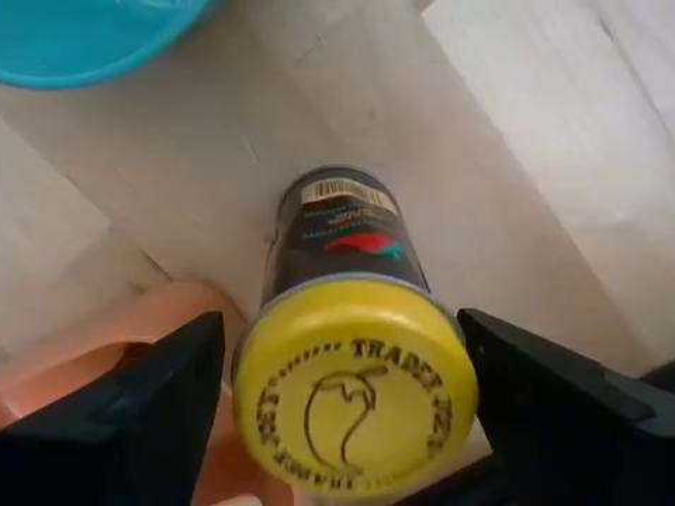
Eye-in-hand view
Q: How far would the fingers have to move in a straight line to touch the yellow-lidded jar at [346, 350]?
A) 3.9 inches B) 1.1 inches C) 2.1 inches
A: B)
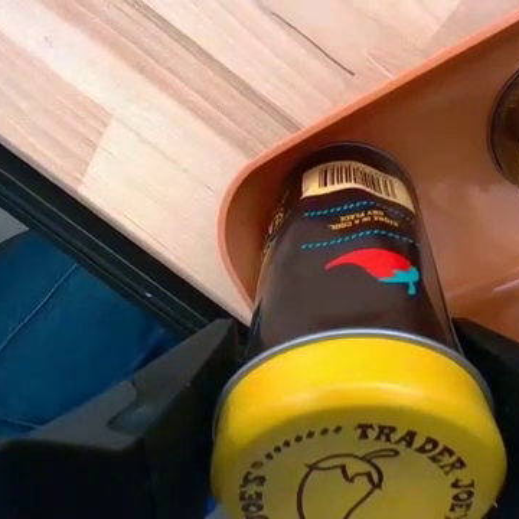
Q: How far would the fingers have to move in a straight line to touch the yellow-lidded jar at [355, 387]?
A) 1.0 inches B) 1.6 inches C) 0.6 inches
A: B)
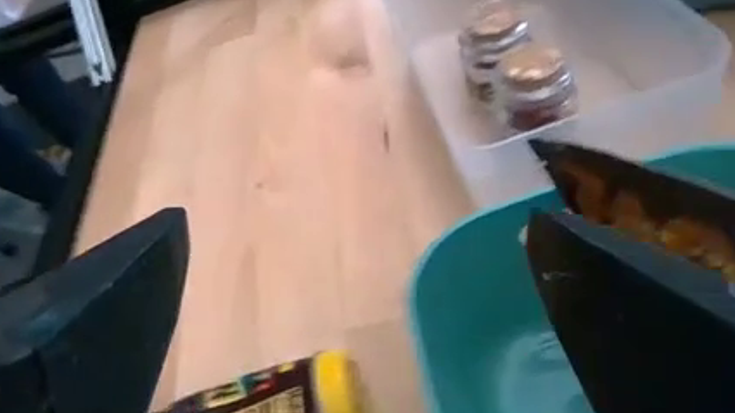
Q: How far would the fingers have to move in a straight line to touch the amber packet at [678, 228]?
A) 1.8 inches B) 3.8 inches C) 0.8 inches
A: B)
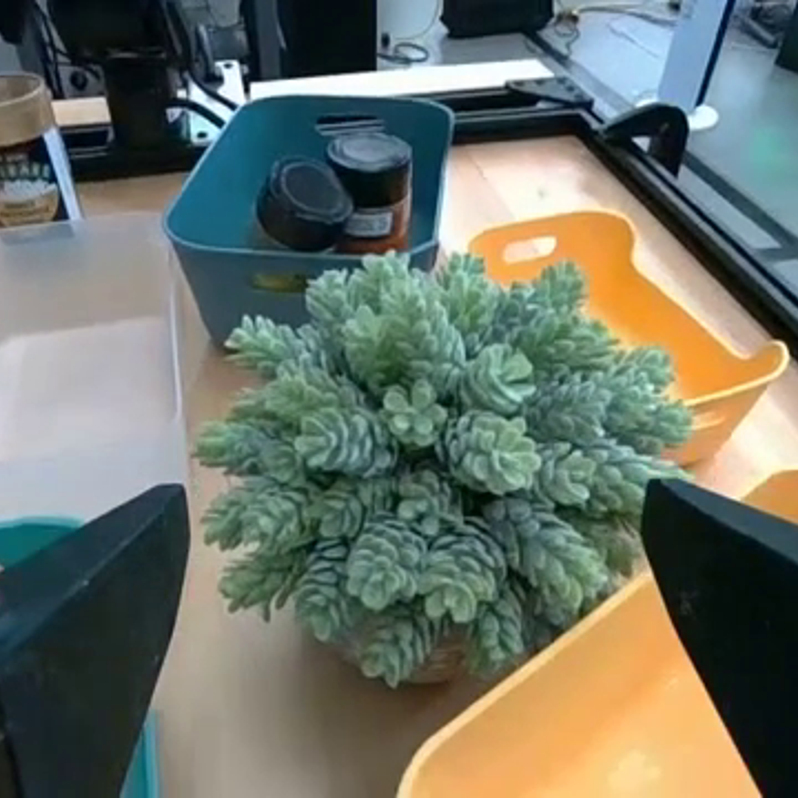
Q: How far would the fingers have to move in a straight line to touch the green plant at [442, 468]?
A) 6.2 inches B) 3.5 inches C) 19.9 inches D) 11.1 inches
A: B)
